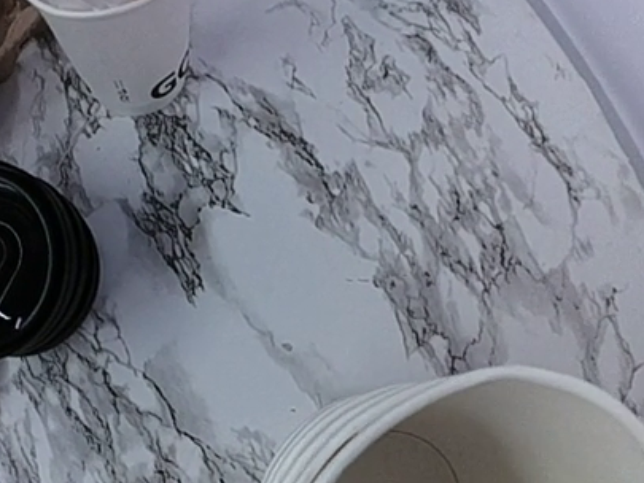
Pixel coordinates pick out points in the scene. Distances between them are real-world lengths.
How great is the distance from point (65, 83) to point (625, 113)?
40.3 cm

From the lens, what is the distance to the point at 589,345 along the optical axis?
0.311 m

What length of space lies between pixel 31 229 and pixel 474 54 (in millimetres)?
309

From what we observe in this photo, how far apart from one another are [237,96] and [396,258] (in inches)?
5.44

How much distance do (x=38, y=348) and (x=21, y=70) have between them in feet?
0.650

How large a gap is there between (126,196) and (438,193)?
184mm

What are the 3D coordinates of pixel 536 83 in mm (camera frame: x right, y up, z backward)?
(157, 116, -370)

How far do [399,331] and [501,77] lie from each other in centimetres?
19.9

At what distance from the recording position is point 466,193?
330 millimetres

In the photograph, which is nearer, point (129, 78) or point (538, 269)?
point (129, 78)

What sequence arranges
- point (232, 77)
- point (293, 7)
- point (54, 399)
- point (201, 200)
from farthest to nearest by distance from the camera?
point (293, 7) > point (232, 77) > point (201, 200) > point (54, 399)

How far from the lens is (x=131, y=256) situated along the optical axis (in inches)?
11.35

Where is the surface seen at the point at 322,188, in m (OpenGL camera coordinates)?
(0.000, 0.031, -0.317)

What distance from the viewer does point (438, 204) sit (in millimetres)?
325

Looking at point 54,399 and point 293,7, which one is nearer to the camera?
point 54,399

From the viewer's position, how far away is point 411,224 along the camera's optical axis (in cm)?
31.8

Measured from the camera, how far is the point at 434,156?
335 millimetres

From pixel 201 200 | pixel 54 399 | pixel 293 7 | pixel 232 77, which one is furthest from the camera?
pixel 293 7

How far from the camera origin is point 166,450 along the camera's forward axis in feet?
0.847

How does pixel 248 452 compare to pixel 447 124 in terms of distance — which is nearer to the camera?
pixel 248 452

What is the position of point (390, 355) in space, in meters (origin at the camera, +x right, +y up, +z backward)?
(0.037, -0.061, -0.291)

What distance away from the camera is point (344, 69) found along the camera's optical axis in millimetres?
347

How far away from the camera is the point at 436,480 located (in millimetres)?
165
